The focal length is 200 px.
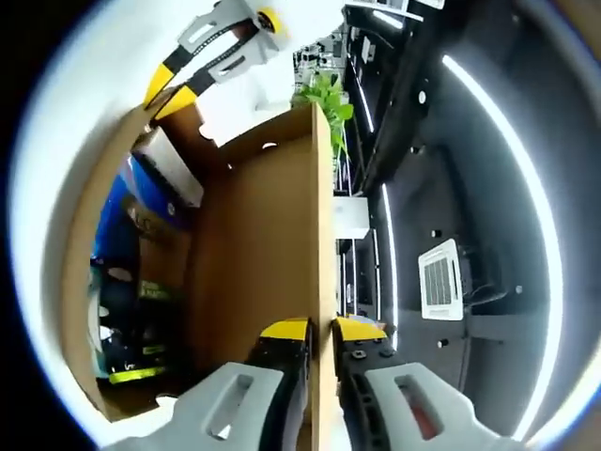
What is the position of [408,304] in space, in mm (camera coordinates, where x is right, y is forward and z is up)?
(1684, 3094, -1338)

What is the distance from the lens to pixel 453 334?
1864mm

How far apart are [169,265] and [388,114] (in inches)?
181.69

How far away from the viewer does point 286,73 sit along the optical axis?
103.7 cm

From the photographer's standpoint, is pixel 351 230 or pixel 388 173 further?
pixel 351 230

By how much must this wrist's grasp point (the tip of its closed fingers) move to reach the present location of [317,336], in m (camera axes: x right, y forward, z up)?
(-0.010, -0.026, -0.006)

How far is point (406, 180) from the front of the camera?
3280 mm

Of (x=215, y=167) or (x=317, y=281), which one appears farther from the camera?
(x=215, y=167)

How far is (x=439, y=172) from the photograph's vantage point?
7.793ft

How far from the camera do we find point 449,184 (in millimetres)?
2180

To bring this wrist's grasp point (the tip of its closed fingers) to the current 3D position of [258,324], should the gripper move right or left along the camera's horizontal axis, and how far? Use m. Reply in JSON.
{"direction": "left", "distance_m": 0.058}

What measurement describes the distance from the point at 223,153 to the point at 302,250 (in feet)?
0.589

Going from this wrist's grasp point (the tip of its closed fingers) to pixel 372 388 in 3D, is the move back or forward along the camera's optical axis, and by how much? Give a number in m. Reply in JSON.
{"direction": "back", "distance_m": 0.080}

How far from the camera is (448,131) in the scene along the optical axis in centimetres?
202.7

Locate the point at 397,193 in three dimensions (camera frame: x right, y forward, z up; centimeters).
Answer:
(161.7, 360.1, 73.3)

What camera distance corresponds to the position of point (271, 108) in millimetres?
572

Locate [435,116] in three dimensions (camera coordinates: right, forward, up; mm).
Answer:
(1835, 2236, 1751)

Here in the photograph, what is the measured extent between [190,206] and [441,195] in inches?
115.32

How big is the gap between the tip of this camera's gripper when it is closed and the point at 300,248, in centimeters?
5.6

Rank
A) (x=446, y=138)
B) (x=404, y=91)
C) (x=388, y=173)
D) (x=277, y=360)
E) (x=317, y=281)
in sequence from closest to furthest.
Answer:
(x=277, y=360), (x=317, y=281), (x=446, y=138), (x=404, y=91), (x=388, y=173)

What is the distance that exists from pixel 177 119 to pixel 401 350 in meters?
4.262

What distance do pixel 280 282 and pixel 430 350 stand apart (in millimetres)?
3299

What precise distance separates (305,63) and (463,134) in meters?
5.155

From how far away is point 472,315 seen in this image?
160.6cm

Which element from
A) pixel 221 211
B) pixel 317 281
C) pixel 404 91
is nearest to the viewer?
pixel 317 281

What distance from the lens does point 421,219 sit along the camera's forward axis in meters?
2.888
